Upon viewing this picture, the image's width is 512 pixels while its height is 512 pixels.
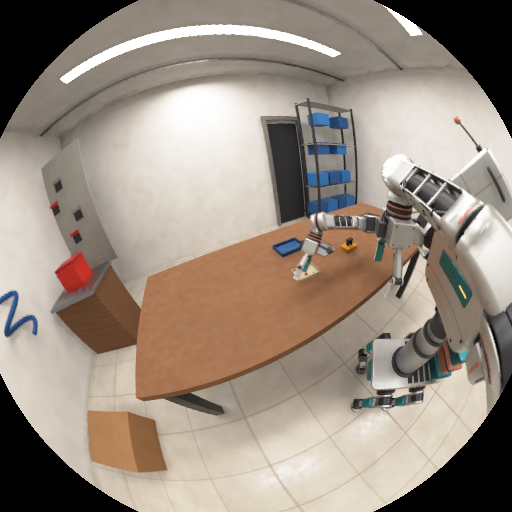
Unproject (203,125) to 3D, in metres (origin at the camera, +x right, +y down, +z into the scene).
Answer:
(-0.861, -2.140, 2.114)

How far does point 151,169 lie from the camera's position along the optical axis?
2125mm

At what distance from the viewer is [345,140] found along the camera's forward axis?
111.32 inches

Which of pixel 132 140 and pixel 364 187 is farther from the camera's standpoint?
pixel 364 187

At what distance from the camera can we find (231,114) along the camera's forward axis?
7.136 ft

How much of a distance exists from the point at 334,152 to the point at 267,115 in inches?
55.87

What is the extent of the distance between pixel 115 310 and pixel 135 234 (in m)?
1.637

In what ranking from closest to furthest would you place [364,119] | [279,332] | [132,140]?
[279,332], [132,140], [364,119]

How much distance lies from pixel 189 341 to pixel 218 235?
2674 millimetres

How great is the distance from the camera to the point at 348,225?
2.393ft

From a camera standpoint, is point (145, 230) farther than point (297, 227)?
Yes

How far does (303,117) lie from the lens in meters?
2.606

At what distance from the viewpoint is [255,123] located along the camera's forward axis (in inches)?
94.42

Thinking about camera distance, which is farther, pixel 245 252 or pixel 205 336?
pixel 245 252

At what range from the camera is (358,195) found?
3245 millimetres

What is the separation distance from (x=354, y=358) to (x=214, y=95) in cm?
396.3

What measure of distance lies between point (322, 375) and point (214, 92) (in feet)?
13.092

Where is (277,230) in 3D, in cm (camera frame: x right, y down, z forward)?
(17.3, -20.6, 135.1)

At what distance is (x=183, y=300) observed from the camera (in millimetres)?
837

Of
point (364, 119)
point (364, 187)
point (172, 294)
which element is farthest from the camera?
point (364, 187)

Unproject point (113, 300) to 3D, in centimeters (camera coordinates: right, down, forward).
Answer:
(-153.7, 48.0, 133.2)

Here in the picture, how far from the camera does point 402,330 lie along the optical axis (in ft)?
3.618

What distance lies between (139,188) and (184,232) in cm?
114.7
